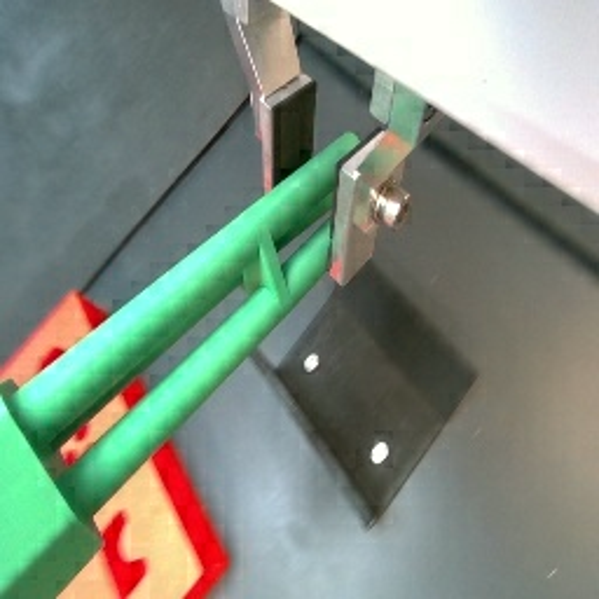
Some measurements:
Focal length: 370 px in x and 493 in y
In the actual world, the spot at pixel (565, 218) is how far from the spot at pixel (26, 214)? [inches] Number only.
19.3

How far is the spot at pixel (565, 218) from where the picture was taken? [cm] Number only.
28.4

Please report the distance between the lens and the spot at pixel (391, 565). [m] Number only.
0.259

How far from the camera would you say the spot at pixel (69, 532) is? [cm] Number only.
8.7

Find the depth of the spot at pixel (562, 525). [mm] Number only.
241

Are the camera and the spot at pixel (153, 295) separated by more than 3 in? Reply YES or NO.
YES

